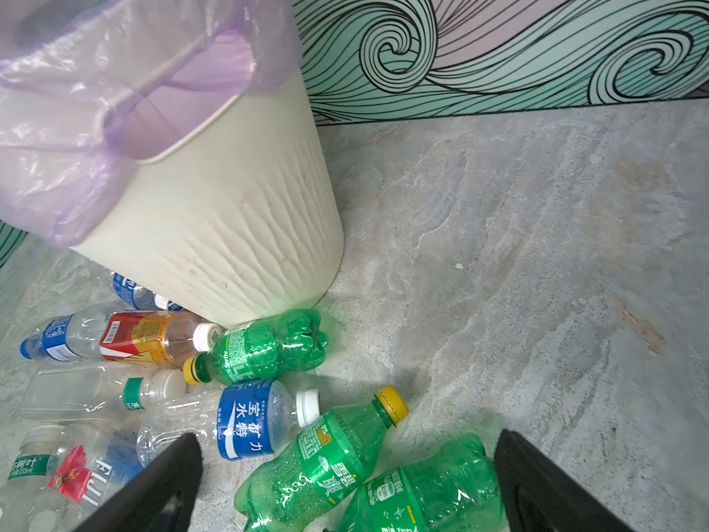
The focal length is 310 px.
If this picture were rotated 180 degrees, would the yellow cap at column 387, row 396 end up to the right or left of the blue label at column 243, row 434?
left
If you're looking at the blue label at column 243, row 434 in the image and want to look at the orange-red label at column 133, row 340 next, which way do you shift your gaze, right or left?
left
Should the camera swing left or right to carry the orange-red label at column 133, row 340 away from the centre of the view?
right
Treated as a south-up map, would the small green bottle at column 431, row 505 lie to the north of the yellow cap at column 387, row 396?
yes
